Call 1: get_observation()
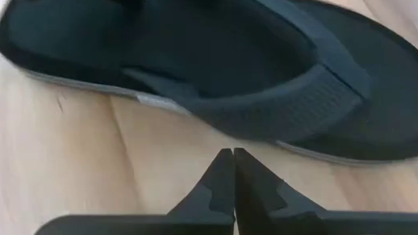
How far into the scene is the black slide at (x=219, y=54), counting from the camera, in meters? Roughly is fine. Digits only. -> 0.17
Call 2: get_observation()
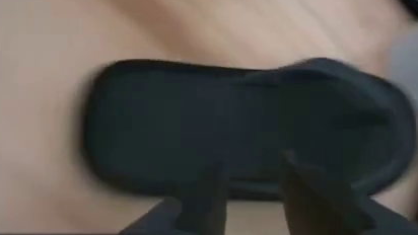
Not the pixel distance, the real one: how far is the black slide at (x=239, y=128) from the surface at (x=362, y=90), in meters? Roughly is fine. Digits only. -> 0.09
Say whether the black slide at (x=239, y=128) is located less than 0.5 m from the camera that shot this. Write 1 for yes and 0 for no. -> 1
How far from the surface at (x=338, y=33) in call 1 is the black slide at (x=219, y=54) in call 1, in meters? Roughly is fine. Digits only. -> 0.09
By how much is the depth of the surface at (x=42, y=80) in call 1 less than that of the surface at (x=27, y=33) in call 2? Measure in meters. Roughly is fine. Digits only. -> 0.03
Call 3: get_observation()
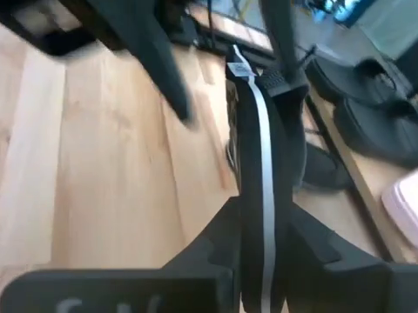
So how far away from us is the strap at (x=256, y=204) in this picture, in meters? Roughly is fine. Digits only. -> 0.08
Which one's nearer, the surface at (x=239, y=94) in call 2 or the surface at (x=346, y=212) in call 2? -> surface at (x=346, y=212) in call 2
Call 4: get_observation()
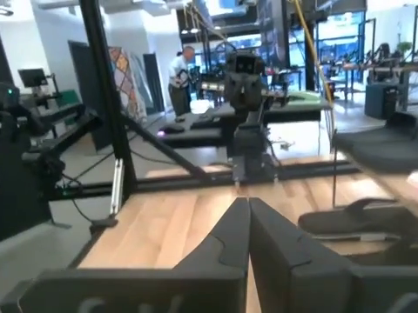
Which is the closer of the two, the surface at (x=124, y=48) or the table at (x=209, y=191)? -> table at (x=209, y=191)
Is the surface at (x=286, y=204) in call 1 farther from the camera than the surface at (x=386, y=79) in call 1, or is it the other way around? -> surface at (x=386, y=79) in call 1
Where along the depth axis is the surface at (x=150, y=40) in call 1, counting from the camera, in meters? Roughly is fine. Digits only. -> 0.17
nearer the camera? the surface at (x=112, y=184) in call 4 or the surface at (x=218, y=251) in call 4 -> surface at (x=218, y=251) in call 4
